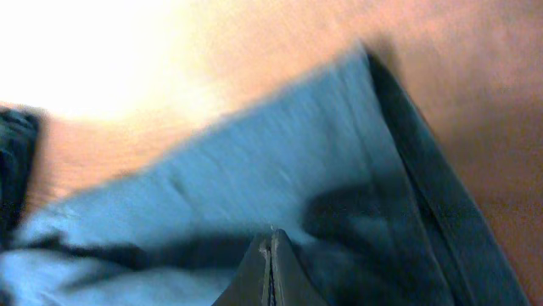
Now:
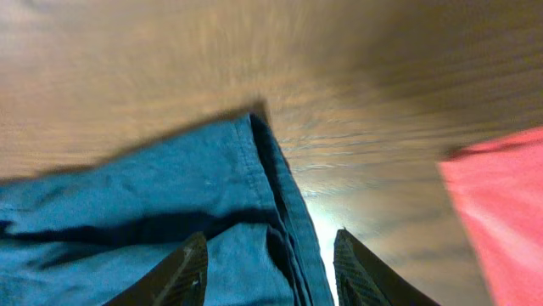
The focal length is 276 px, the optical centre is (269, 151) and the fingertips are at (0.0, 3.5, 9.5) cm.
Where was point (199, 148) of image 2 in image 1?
[278, 120]
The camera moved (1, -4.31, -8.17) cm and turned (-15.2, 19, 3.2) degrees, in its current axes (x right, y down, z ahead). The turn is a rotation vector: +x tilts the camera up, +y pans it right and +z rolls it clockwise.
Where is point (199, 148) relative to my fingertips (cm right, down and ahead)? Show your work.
Match in image 1: (278, 120)
Lens distortion: small
With the camera's turn undone = (278, 120) rotated by (15.2, -19, -3.2) degrees = (176, 40)
Disparity in y = 40 - 148 = -108 px
Pixels from centre = 40 - 151 = -111 px
Depth = (focal length × move down - pixels from centre × move ahead) / disparity = (276 × (-4.31) - (-111) × (-8.17)) / (-108) = (-1189.56 - 906.87) / (-108) = -2096.43 / (-108) = 19.4 cm
Right of the camera = (x - centre x) × depth / focal length = (199 - 269) × 19.4 / 276 = -4.9 cm
Down from the camera = (y - centre y) × depth / focal length = (148 - 151) × 19.4 / 276 = -0.2 cm
From the fingertips = (right, down, depth) - fingertips = (-4.9, -0.2, 19.4) - (0.0, 3.5, 9.5) = (-4.9, -3.7, 9.9) cm
Would closing now pinch that exact spot? no
